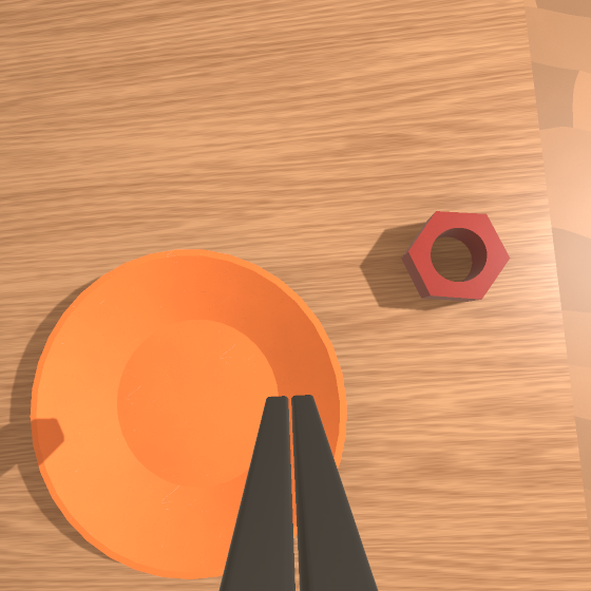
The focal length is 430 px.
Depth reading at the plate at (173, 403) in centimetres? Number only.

21

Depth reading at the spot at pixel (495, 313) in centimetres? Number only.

21

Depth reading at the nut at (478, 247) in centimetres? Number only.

20

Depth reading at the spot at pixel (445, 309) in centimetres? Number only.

21

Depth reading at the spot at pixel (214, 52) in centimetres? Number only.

23

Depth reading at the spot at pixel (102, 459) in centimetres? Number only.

21

